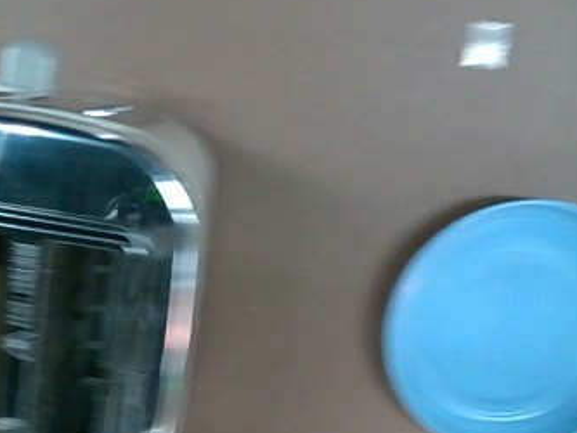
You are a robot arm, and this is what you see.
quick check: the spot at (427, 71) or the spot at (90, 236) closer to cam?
spot at (90, 236)
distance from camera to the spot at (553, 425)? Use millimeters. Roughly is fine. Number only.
525
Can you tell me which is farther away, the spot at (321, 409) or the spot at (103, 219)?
spot at (321, 409)
